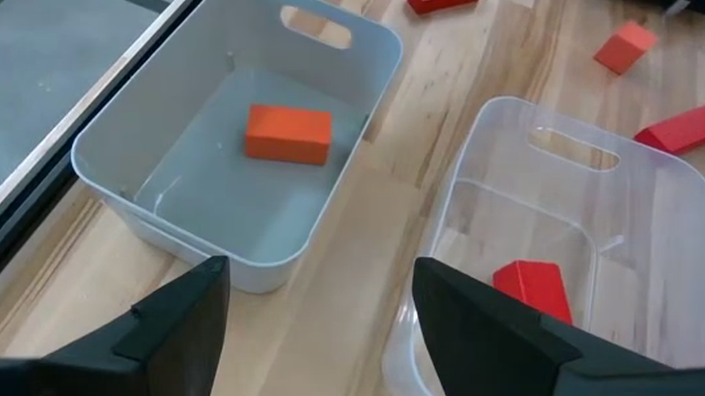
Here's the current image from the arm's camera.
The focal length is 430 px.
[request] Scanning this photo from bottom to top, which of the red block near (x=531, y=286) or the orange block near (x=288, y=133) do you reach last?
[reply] The orange block.
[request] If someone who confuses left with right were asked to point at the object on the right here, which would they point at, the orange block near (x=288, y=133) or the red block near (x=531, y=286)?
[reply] The orange block.
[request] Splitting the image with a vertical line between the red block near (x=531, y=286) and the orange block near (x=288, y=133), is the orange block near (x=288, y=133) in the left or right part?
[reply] Left.
